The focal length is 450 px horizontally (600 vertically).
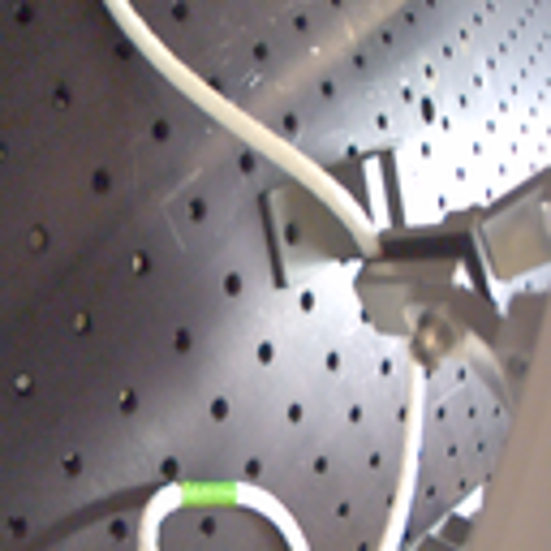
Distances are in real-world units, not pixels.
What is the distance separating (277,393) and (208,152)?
0.07 m

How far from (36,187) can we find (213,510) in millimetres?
106

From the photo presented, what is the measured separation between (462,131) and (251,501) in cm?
19.4

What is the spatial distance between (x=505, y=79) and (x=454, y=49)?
0.220 ft

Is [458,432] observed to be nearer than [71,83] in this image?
No

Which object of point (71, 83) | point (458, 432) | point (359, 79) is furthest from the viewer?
point (458, 432)

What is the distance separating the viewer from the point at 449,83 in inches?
9.42

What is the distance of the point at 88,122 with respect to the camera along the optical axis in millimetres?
132

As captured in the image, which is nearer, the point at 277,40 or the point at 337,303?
the point at 277,40

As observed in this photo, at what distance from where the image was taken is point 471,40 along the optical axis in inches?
9.99

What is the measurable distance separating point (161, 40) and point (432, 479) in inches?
8.57

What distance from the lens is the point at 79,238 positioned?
132 mm

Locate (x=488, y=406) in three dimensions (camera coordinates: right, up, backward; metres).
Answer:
(0.138, -0.063, -0.272)

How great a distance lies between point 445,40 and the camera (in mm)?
237

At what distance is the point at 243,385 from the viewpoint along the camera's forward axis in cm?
16.8

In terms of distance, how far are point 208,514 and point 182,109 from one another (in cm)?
11.2

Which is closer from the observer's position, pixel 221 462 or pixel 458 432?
pixel 221 462

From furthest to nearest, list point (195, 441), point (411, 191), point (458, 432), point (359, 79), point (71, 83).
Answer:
point (458, 432), point (359, 79), point (411, 191), point (195, 441), point (71, 83)

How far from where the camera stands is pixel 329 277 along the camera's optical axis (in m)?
0.19

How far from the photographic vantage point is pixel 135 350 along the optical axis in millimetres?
144

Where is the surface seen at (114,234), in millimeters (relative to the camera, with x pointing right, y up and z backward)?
(-53, 11, -139)

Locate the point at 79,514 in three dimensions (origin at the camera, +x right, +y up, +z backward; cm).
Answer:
(-6.7, -5.9, -13.3)

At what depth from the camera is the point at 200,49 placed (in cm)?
15.3
